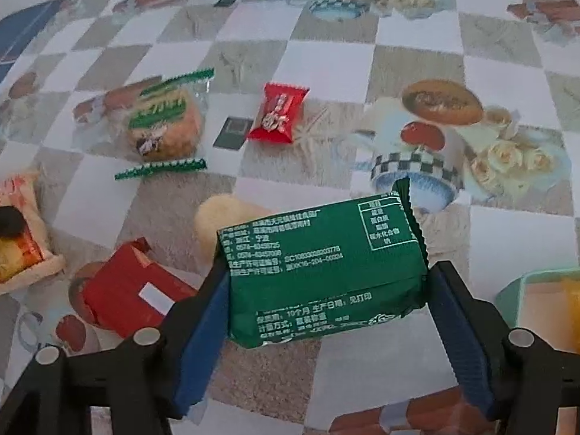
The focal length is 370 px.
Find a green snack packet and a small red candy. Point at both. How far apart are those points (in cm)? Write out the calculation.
Green snack packet: pixel (323, 273), depth ≈ 10.9 cm
Small red candy: pixel (276, 112), depth ≈ 21.0 cm
Offset across the image ≈ 7.1 cm
Depth offset = 21.0 − 10.9 = 10.1 cm
Straight-line distance = √(offset across the image² + depth offset²) = √(7.1² + 10.1²) = 12.3 cm
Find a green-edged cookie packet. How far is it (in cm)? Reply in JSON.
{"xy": [163, 121], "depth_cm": 20.9}
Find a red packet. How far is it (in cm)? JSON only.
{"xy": [127, 287], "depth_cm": 14.9}
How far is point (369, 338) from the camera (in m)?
0.154
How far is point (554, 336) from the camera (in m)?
0.140
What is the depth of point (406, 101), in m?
0.228
